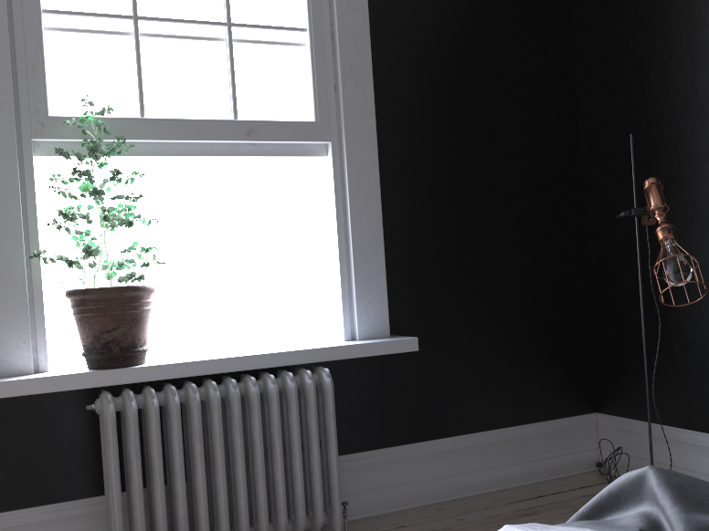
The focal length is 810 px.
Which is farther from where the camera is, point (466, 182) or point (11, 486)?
point (466, 182)

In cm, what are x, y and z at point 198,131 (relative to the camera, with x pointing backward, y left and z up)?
(-375, 71, 61)

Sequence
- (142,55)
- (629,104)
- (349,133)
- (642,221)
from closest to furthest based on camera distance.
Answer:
(642,221) < (142,55) < (349,133) < (629,104)

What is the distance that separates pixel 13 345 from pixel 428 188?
2.18 metres

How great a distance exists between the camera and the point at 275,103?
3.94m

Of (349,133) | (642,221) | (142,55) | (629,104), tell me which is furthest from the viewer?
(629,104)

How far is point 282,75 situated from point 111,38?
0.80 metres

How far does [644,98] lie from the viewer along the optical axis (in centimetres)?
428

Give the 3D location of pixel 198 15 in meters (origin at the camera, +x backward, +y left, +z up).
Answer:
(-3.81, 0.72, 1.16)

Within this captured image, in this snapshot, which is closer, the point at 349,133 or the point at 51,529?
the point at 51,529

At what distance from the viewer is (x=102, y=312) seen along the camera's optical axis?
3355 millimetres

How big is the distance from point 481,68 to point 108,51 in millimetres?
2004

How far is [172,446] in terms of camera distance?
3399 mm

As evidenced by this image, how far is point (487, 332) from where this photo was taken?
447 cm

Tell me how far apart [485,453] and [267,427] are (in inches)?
54.4

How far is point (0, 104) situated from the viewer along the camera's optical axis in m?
3.40

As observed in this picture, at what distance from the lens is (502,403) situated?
4.49 metres

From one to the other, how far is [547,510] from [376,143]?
203cm

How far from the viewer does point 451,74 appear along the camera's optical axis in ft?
14.6

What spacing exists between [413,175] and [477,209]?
43 centimetres

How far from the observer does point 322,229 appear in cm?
444

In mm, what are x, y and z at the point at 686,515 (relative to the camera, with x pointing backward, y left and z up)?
(-1380, -576, -434)

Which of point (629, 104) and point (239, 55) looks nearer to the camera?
point (239, 55)
